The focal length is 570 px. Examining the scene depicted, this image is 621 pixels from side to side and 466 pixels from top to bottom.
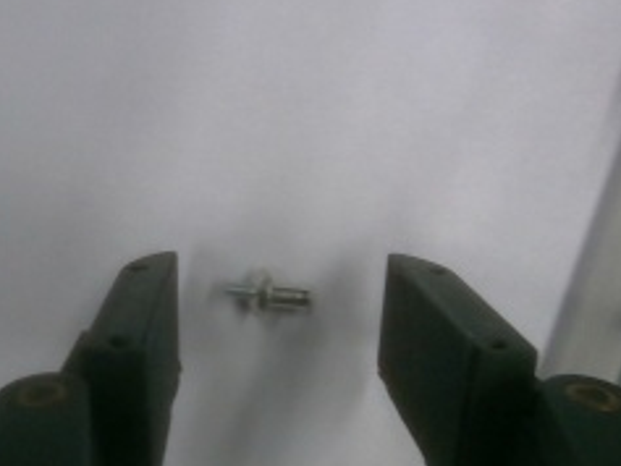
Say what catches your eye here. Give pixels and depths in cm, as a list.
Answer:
- small metal screw (268,294): 10.9 cm

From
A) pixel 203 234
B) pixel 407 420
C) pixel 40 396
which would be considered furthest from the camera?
pixel 203 234

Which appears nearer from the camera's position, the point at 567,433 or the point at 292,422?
the point at 567,433

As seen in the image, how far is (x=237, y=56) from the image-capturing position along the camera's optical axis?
0.111m

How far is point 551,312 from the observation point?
12.3 centimetres

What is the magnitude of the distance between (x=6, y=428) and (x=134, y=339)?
0.058 ft

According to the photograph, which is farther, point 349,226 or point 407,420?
point 349,226

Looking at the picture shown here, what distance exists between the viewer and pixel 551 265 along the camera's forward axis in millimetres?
123

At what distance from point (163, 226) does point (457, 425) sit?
6.4 centimetres

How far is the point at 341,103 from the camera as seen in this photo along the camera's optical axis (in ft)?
0.376

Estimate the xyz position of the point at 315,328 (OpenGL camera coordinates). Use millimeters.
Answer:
(1, -19, -114)

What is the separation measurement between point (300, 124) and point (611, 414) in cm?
7.2

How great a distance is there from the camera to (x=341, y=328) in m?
0.115

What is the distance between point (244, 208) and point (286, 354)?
3.0cm

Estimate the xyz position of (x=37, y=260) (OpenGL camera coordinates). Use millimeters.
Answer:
(-53, -5, -104)

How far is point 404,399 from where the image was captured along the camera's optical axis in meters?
0.087

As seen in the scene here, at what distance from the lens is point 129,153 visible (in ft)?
0.350

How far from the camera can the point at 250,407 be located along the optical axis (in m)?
0.112
